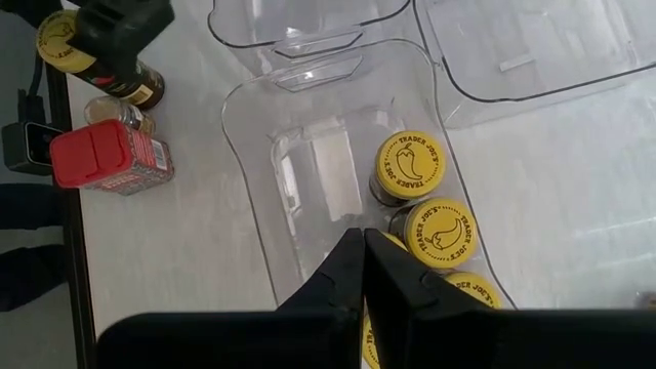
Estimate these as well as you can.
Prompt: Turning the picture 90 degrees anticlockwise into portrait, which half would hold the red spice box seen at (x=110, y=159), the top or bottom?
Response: Bottom.

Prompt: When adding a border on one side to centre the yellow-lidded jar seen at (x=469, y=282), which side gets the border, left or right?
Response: Right.

